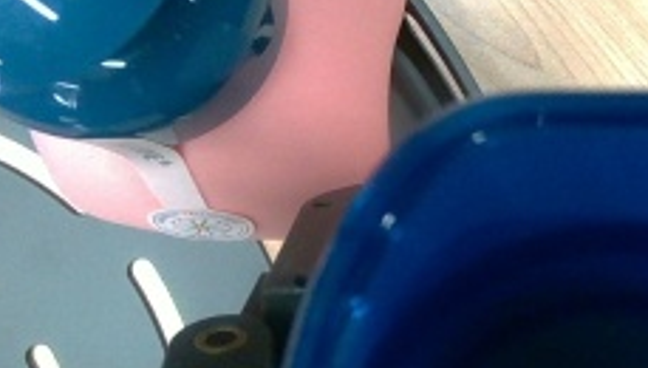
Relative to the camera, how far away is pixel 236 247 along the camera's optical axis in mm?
195

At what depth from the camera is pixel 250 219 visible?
0.305 feet

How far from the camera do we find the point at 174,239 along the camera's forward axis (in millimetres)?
197

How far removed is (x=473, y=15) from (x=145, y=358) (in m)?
0.148

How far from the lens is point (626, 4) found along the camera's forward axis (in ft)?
0.612

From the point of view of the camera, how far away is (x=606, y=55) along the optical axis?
7.36 inches

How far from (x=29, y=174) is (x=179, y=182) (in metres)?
0.126

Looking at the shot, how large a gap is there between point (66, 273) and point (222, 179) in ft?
0.409

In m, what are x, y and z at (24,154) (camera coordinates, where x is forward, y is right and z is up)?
(0.201, -0.090, 0.009)

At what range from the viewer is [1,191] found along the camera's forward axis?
20.2 cm

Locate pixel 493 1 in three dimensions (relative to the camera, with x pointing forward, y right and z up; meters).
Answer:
(0.190, 0.054, 0.057)

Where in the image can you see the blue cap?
[618,341]

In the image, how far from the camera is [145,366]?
0.197 metres

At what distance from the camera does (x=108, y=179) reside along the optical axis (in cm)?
10.0

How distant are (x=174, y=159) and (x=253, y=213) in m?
0.014
